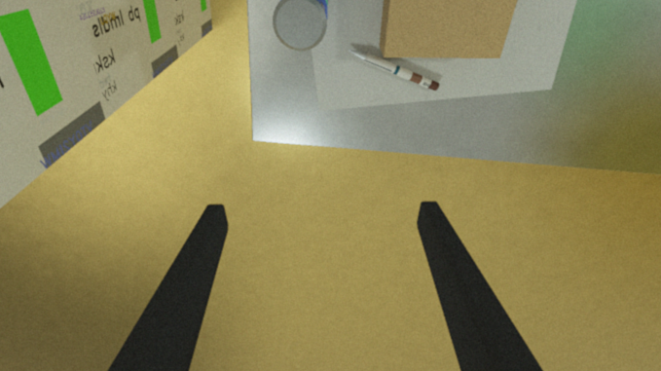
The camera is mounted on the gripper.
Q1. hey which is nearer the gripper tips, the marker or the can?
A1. It's the can that's closer.

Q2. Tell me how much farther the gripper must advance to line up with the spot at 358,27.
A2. The spot at 358,27 is 38.4 centimetres ahead.

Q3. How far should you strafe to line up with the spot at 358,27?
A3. Roughly 5.1 centimetres right.

